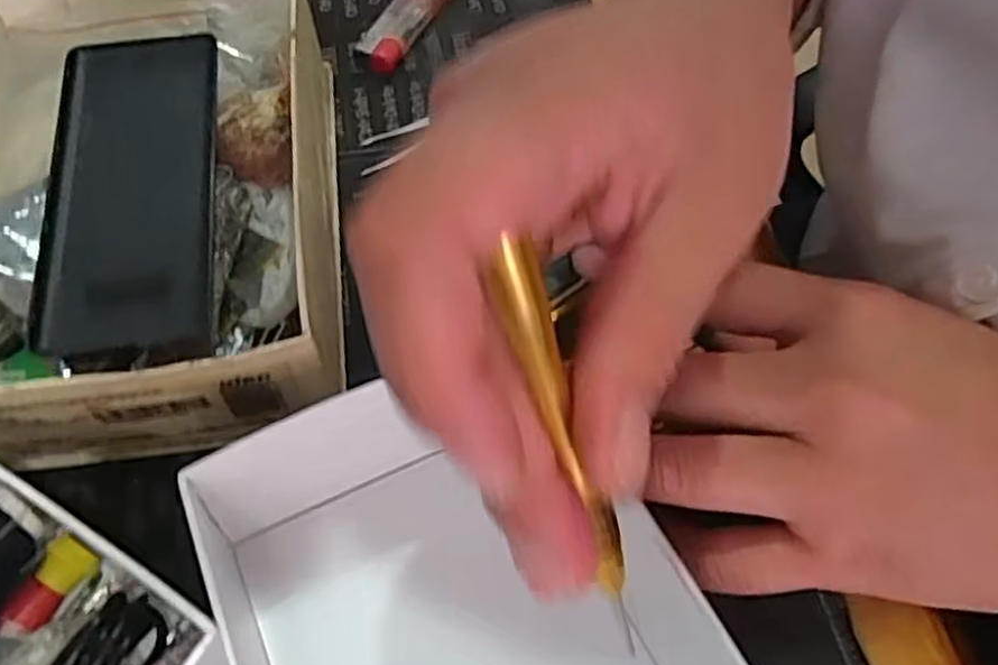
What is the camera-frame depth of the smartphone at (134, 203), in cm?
26.9
